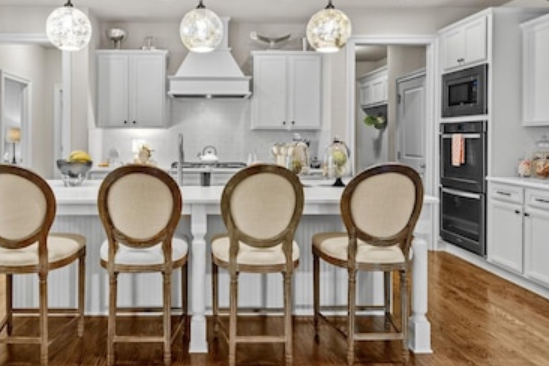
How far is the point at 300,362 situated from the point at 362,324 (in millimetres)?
689

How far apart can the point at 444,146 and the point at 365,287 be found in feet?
8.42

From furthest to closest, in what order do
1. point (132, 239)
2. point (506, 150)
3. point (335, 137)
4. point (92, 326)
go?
1. point (335, 137)
2. point (506, 150)
3. point (92, 326)
4. point (132, 239)

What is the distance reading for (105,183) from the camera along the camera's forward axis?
2354 mm

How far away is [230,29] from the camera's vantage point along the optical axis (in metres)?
5.76

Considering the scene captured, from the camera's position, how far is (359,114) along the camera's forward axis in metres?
7.85

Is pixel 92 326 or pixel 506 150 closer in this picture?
pixel 92 326

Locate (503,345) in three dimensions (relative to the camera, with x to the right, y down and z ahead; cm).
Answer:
(131, 94, 314)

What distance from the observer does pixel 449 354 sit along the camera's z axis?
2962mm

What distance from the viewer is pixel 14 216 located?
2.31 meters

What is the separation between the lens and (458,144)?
5.08 meters

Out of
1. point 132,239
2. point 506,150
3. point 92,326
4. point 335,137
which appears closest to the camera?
point 132,239

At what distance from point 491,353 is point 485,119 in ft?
8.02

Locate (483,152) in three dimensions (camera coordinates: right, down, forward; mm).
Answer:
(1892, -303, 4768)

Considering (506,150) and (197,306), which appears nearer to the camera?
(197,306)

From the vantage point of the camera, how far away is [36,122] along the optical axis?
22.2ft

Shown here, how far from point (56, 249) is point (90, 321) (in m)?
0.80

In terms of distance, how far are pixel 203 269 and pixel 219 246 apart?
0.16m

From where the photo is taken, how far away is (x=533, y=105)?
4.63 metres

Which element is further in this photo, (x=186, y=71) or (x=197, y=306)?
(x=186, y=71)

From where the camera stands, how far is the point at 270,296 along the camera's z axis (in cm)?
328

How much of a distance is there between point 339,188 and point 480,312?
1.43 m

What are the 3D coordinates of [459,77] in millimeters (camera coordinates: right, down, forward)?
(1820, -1077, 5083)
